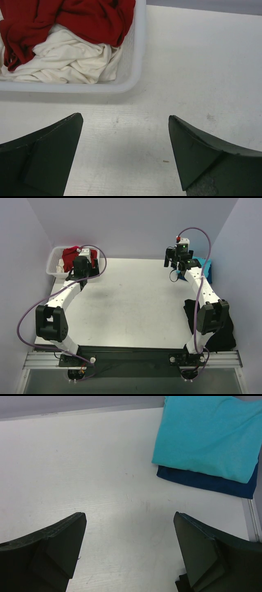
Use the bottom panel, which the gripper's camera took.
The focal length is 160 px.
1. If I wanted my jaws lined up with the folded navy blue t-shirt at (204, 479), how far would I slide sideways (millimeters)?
right 174 mm
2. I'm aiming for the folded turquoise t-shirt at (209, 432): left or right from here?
right
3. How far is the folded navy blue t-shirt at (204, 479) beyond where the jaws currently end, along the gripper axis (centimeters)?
18.0 cm
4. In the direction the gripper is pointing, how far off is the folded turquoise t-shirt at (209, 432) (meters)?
0.246 m
